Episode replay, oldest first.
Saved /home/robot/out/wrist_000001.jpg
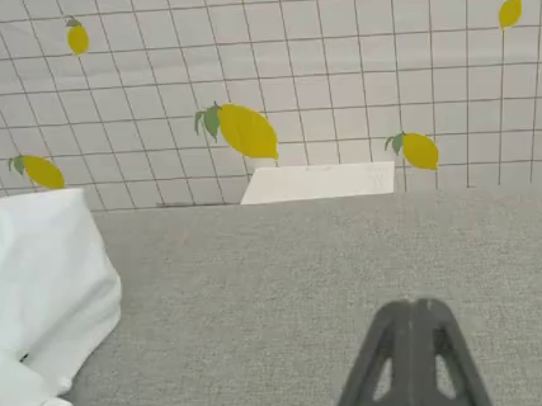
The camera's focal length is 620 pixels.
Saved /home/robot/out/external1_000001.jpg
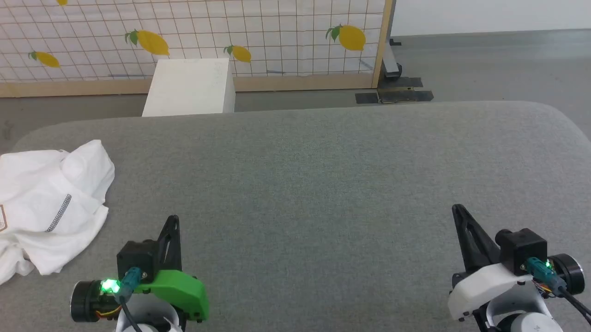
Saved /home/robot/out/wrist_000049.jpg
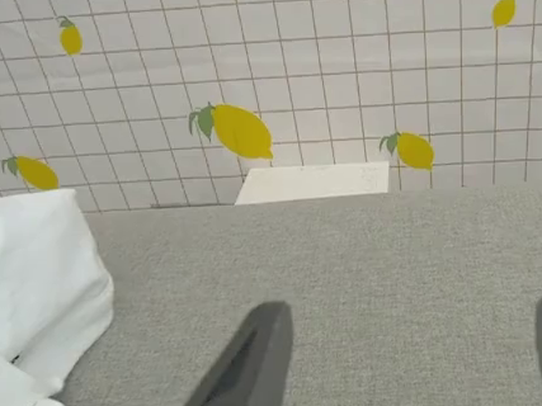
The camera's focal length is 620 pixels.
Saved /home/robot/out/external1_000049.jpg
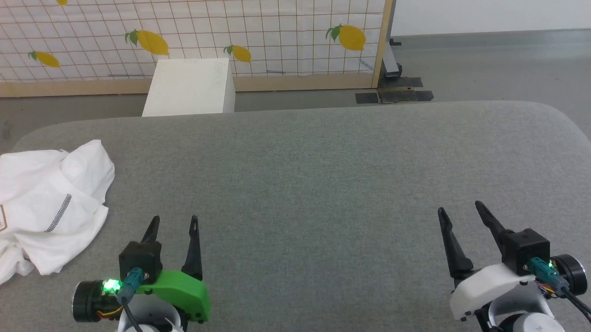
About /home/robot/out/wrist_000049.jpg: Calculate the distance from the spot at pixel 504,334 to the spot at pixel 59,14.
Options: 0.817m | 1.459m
0.817m
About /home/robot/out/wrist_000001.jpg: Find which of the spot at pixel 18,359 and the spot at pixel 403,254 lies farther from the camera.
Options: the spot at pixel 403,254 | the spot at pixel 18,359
the spot at pixel 403,254
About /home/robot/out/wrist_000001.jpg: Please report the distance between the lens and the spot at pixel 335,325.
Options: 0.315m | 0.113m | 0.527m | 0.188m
0.315m
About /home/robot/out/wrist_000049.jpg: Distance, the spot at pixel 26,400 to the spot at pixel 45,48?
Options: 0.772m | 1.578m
0.772m
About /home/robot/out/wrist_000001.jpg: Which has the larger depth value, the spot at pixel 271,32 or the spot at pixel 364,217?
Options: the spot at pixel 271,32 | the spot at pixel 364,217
the spot at pixel 271,32
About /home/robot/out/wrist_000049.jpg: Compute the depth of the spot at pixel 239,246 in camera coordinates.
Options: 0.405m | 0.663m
0.405m
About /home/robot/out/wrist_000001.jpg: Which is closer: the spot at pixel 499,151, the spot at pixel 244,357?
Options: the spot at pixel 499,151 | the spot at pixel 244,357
the spot at pixel 244,357
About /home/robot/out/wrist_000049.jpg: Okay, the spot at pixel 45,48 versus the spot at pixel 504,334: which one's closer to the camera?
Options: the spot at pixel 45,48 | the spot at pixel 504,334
the spot at pixel 504,334
